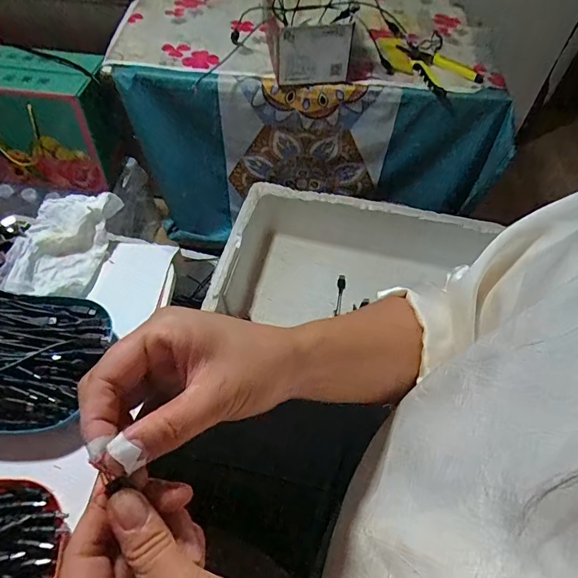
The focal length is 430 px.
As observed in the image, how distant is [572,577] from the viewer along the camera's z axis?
180 millimetres

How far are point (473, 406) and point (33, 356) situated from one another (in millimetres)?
373

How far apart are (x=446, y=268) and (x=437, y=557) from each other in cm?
74.3

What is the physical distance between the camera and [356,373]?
0.981 feet

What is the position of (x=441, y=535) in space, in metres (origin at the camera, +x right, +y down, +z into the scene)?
(0.084, 0.135, 0.235)

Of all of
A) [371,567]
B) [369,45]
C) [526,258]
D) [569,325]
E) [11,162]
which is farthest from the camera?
[11,162]

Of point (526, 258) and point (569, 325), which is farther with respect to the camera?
point (526, 258)

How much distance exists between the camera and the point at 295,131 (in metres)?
0.81

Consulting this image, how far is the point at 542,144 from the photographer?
0.82 m

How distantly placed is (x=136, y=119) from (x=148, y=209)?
1.337 feet

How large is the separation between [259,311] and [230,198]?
259 millimetres

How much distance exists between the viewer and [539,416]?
22.1cm

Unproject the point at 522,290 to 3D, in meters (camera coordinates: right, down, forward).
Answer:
(0.153, 0.001, 0.281)

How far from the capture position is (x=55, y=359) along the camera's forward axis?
40.0 centimetres

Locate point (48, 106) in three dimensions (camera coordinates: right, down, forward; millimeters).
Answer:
(-458, -347, 814)

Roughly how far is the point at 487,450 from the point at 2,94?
0.97 m

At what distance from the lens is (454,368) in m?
0.29

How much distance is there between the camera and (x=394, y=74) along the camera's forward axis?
2.470 ft

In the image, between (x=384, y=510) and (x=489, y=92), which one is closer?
(x=384, y=510)

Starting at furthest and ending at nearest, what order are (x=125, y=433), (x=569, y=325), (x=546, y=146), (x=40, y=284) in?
(x=546, y=146) > (x=40, y=284) > (x=569, y=325) > (x=125, y=433)

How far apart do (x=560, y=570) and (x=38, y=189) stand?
43.44 inches

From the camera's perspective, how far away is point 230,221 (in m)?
0.98

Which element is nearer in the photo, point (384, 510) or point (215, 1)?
point (384, 510)
